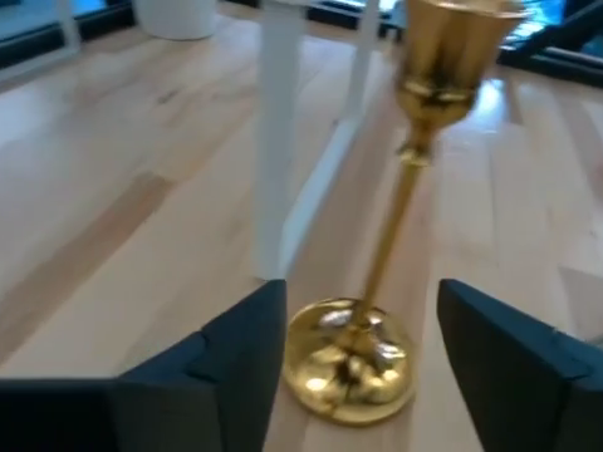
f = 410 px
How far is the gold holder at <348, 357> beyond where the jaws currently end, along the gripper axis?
66 millimeters

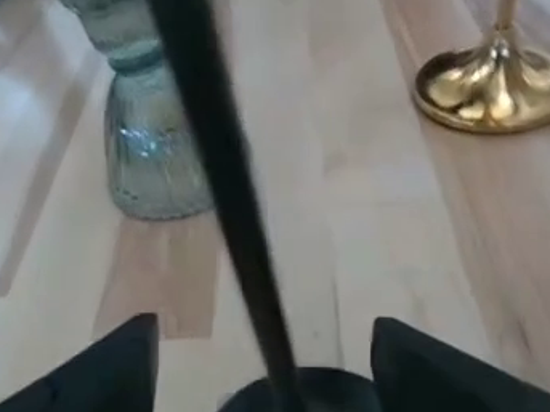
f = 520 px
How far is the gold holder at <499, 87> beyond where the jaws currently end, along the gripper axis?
133 millimeters

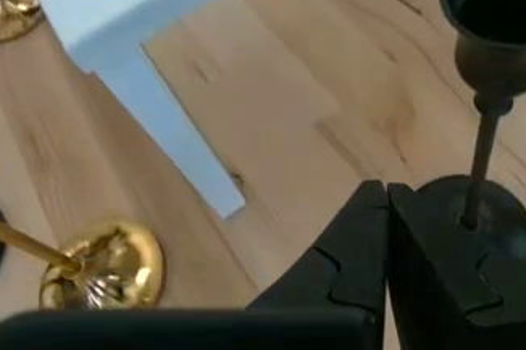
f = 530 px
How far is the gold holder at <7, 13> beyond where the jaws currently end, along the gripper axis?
291 millimeters

